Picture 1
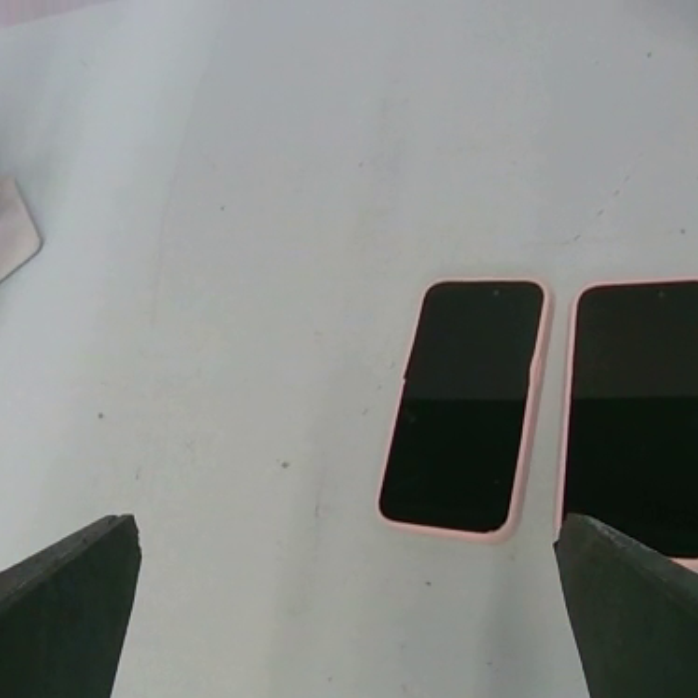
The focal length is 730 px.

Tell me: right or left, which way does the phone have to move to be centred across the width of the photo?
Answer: left
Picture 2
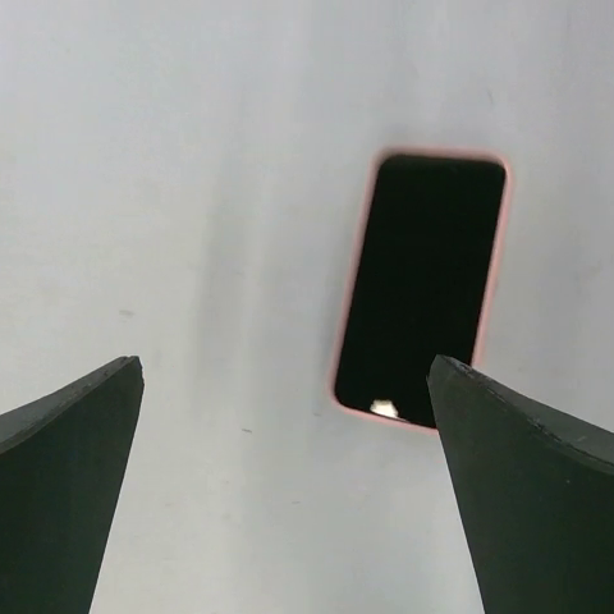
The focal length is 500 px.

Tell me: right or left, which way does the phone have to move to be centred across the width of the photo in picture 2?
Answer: left
